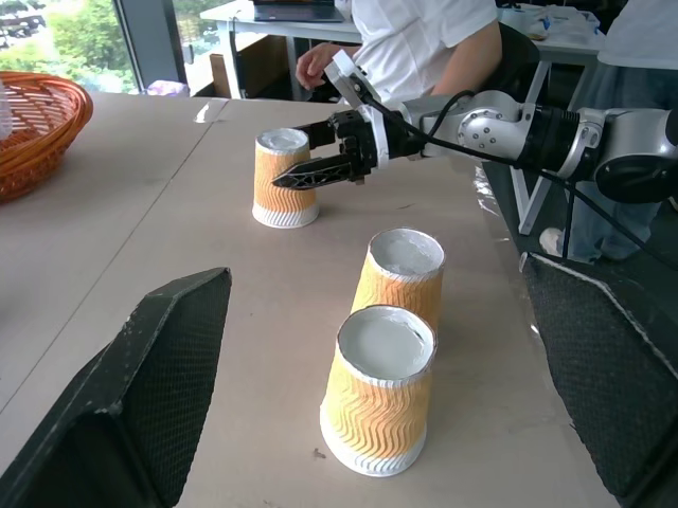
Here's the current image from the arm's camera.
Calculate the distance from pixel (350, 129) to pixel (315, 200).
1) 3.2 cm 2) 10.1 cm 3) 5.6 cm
2

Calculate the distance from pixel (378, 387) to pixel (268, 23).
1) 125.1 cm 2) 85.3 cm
1

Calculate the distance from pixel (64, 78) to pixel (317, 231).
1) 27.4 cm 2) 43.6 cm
2

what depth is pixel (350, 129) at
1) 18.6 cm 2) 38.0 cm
2

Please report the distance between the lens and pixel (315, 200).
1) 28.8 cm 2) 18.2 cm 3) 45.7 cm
3

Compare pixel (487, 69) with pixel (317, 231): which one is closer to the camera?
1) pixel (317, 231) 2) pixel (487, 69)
1

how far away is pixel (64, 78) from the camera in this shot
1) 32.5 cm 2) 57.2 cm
2

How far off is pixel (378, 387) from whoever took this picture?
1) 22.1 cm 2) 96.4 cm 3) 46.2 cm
1

